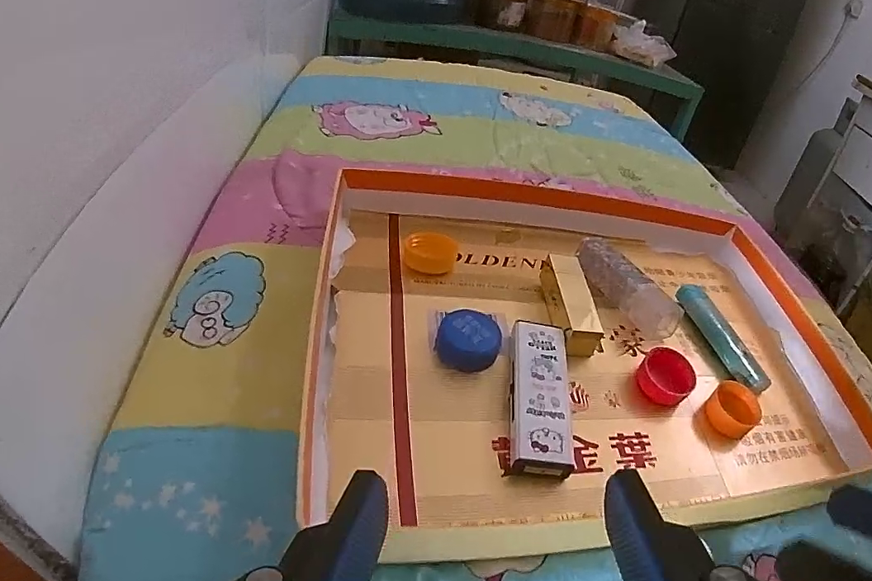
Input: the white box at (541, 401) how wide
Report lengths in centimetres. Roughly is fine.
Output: 3 centimetres.
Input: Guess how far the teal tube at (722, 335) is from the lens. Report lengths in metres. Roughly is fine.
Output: 0.28 metres.
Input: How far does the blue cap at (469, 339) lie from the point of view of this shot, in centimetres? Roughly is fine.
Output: 23 centimetres.
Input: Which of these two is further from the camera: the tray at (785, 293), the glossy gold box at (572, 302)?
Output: The tray.
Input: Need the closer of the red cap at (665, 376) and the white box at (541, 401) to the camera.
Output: The white box.
